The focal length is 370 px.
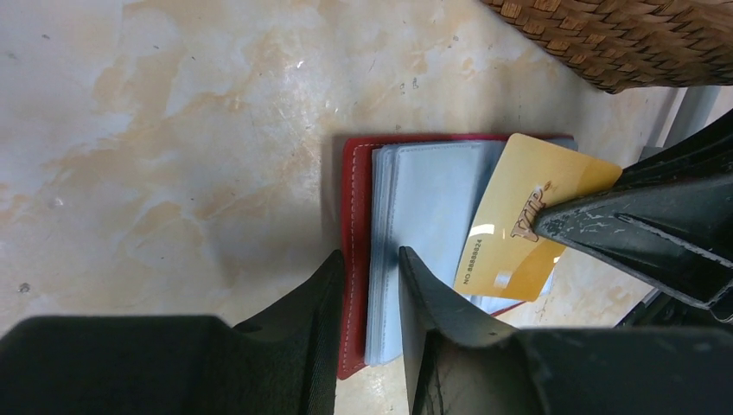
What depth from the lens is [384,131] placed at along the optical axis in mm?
150

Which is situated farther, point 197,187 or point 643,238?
point 643,238

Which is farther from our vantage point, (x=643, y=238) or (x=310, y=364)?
(x=643, y=238)

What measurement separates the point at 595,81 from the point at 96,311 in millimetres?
259

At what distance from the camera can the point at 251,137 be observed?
0.402 feet

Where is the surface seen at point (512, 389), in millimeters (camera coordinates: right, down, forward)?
(14, 18, 38)

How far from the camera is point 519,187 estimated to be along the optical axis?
179 mm

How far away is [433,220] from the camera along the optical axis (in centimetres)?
16.4

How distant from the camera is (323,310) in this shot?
88 mm

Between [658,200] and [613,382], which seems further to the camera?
[658,200]

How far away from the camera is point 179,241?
0.118 metres

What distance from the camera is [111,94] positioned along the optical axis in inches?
3.92

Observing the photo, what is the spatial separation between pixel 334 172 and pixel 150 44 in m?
0.070

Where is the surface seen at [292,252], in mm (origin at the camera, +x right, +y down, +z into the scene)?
(-30, 17, 141)

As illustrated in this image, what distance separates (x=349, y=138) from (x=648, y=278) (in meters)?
0.155

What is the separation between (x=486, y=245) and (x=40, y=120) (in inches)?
6.89

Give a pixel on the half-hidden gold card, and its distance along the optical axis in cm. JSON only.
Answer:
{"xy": [519, 216], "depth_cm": 18.6}

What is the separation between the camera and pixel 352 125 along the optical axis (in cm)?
14.2
